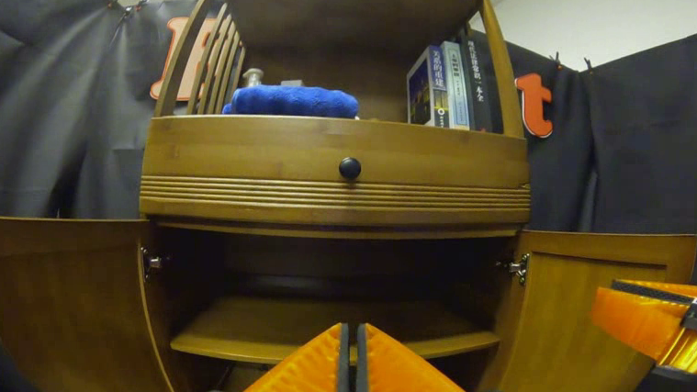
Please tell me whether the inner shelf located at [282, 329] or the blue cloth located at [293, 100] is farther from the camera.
The inner shelf.

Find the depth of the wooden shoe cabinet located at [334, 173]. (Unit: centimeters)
33.7 cm.

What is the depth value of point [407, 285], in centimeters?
64.2 cm.

